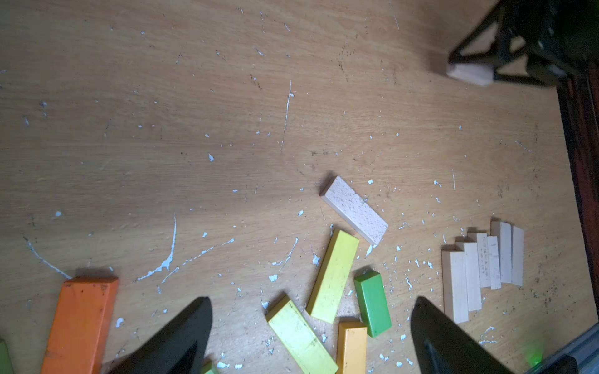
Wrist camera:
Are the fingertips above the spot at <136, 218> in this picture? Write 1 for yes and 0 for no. 0.
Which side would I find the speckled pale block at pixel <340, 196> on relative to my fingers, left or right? The answer is right.
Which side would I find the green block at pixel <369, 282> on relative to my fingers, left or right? The answer is right.
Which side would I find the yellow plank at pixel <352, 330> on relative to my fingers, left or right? The answer is right.
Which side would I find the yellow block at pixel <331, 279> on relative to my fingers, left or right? The answer is right.
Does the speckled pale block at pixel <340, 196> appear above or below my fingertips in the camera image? In the camera image, the speckled pale block at pixel <340, 196> is above the fingertips.
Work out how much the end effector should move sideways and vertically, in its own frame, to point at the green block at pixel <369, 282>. The alignment correction needed for the green block at pixel <369, 282> in the end effector's frame is 2.9 inches right and 4.4 inches down.
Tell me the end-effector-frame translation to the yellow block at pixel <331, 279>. Move the gripper 1.1 inches right, 3.8 inches down and 3.9 inches forward.
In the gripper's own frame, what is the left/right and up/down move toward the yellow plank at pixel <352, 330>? To center the yellow plank at pixel <352, 330> on the tool axis, the gripper moves 2.0 inches right and 5.7 inches down.
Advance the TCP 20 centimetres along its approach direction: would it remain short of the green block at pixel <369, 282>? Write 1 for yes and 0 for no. 0
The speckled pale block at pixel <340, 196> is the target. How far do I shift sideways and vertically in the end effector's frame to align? Move 1.6 inches right and 1.1 inches down.
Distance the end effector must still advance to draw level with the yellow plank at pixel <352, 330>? Looks like 3.0 inches.
